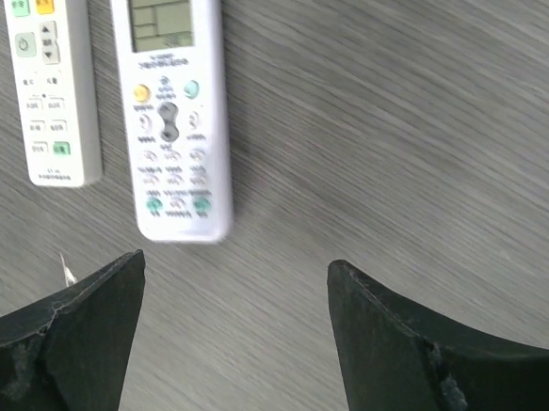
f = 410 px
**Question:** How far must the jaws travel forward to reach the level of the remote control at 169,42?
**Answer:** approximately 9.5 cm

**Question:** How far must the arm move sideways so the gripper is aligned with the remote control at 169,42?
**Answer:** left 3.0 cm

